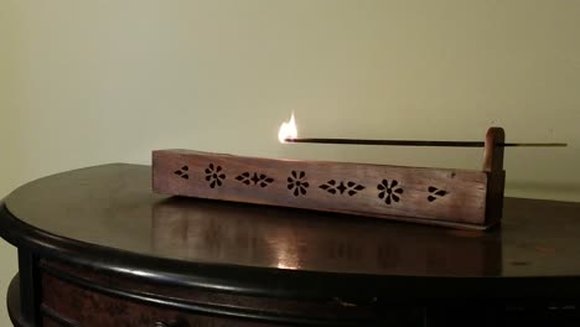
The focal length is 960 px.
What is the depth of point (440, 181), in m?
0.76
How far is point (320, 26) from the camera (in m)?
1.00
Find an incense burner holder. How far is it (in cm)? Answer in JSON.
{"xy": [343, 185], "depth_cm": 79.6}
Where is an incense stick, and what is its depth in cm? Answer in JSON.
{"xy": [421, 143], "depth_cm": 82.6}
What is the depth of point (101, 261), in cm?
68.9
